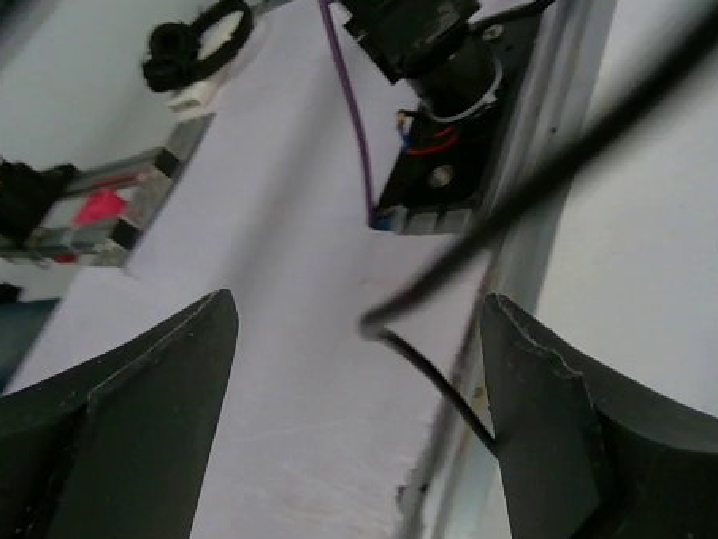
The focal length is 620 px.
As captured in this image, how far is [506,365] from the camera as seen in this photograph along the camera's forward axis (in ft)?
0.394

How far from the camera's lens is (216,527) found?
0.415m

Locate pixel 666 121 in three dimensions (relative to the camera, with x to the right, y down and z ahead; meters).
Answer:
(0.183, -0.088, 0.356)

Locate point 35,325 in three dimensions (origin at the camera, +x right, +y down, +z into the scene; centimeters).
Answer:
(-45.4, 7.8, 89.0)

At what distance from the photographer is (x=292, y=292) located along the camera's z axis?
1.647 ft

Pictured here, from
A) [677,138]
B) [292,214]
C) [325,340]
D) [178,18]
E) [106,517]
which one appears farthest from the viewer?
[178,18]

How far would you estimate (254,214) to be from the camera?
0.612m

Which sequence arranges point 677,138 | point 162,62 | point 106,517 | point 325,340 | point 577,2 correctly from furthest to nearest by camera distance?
1. point 162,62
2. point 577,2
3. point 325,340
4. point 677,138
5. point 106,517

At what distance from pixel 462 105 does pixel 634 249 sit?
0.591ft

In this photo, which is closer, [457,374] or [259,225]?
[457,374]

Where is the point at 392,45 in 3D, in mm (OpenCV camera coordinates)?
(21, -144, 391)

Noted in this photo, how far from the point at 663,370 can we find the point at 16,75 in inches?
82.83

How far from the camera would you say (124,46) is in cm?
207.9

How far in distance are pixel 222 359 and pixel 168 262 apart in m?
0.563

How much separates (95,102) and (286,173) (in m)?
1.686

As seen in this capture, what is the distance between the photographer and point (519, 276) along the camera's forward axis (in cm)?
36.7

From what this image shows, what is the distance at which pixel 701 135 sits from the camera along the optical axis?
13.18 inches

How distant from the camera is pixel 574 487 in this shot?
0.266ft

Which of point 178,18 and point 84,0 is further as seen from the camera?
point 178,18

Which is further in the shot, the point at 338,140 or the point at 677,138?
the point at 338,140

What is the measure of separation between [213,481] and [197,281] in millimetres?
225

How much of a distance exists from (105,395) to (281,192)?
527 millimetres

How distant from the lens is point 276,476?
0.403m
